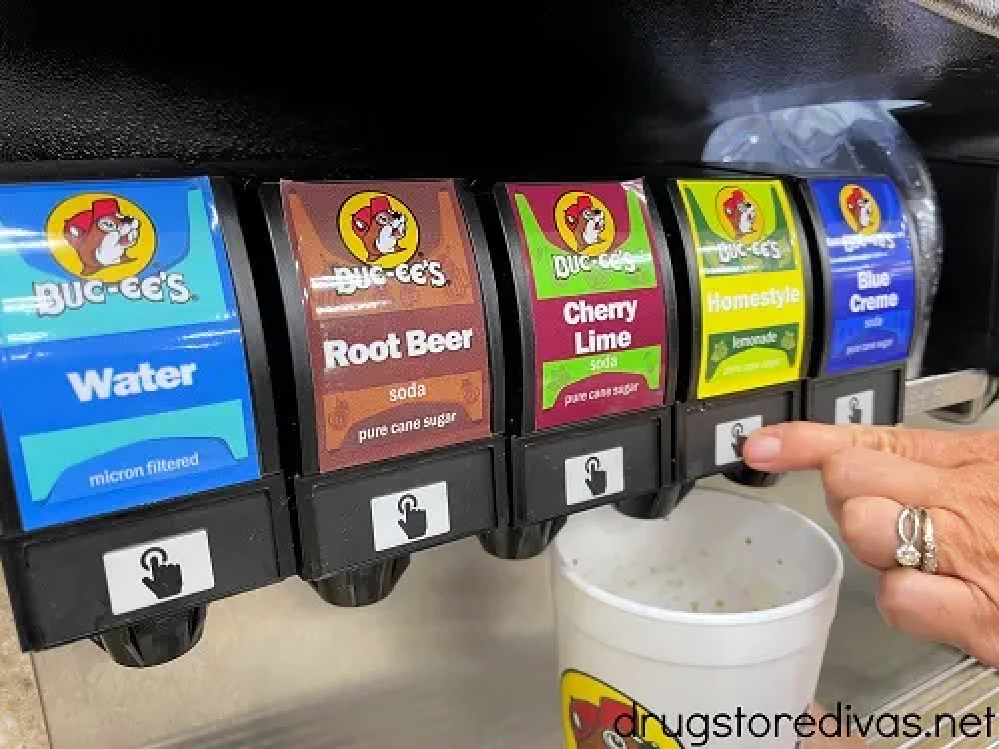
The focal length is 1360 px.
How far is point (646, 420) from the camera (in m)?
0.54
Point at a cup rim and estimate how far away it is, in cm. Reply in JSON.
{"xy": [706, 614], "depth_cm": 62.6}
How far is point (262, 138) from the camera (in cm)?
58.3
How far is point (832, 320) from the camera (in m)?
0.57
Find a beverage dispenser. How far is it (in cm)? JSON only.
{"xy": [388, 376], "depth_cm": 47.4}
